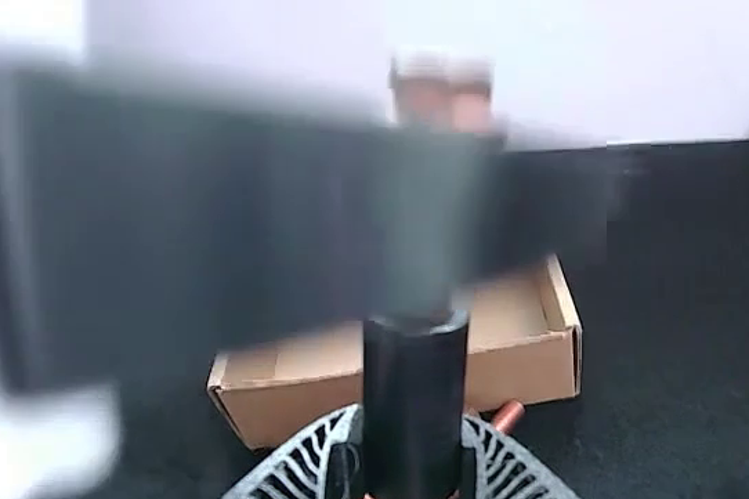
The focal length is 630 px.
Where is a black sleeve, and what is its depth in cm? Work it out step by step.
Location: (415, 401)
Edges: (363, 407), (463, 409)
Span in pixels = √((463 − 363)² + (409 − 407)²) = 100 px
Physical span ≈ 1.9 cm
Depth = focal length × physical span / span in pixels = 630 × 1.9 / 100 = 12.0 cm
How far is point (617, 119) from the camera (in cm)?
42.6
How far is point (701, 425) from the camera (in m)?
0.252
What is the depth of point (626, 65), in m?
0.402
